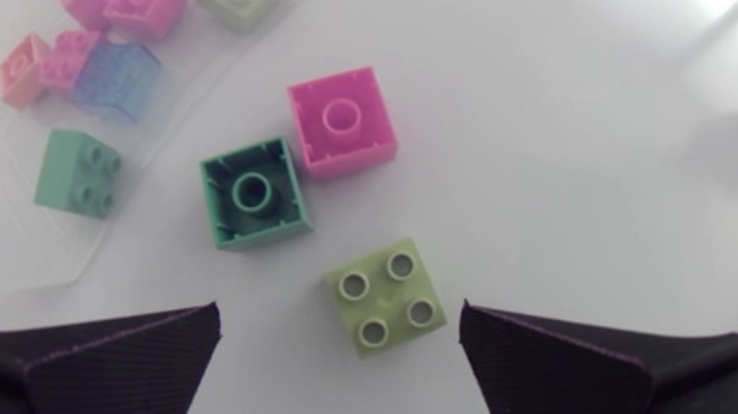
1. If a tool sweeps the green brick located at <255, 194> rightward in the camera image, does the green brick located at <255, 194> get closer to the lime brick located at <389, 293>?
Yes.
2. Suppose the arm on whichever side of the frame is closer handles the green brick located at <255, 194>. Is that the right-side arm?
No.
